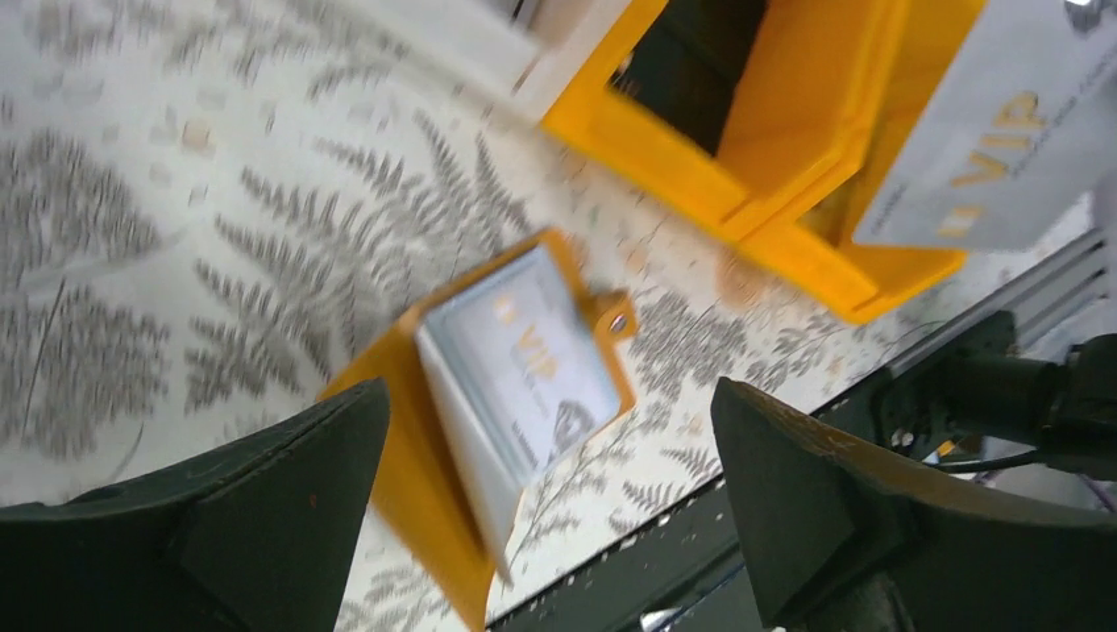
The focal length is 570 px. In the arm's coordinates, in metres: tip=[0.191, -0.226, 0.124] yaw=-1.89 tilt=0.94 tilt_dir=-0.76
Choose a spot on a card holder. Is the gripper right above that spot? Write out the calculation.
Card holder: pixel (494, 358)
Spot straight below the gripper: (436, 356)
Offset right in the image: about 0.027 m
Offset up in the image: about -0.003 m
Image right, in the arm's axes = (cos(yaw), sin(yaw)) = (cos(-1.89), sin(-1.89)) = (-0.314, -0.949)
Image up, in the arm's axes = (-sin(yaw), cos(yaw)) = (0.949, -0.314)
Move = offset right * image right + offset up * image up = 0.027 * (-0.314, -0.949) + (-0.003) * (0.949, -0.314) = (-0.011, -0.025) m
New position = tip + move = (0.191, -0.226) + (-0.011, -0.025) = (0.180, -0.251) m
Length of the move = sqrt((-0.011)^2 + (-0.025)^2) = 0.027 m
Lined up (within 0.02 m)? 0.027 >= 0.02, so no
